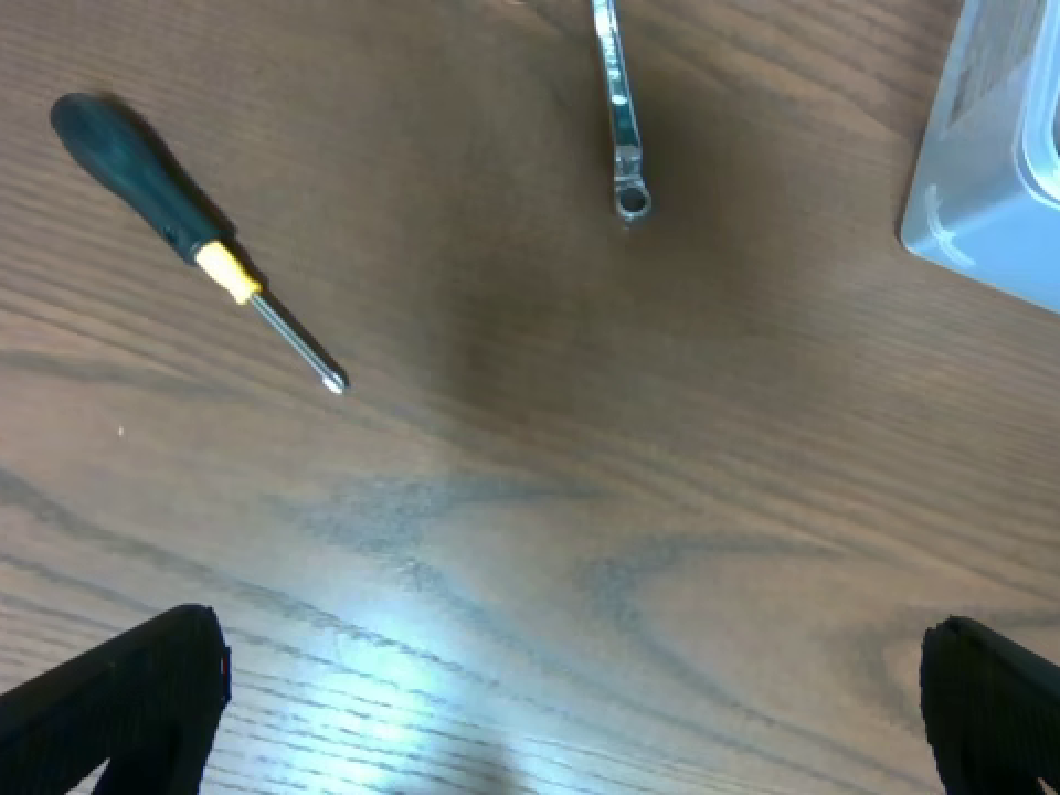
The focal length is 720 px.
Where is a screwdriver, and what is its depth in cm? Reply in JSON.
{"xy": [113, 144], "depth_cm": 26.3}
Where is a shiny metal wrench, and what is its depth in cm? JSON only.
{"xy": [632, 197], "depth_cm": 29.7}
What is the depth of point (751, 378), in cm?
30.0
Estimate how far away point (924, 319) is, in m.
0.311
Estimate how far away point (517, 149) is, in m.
0.297
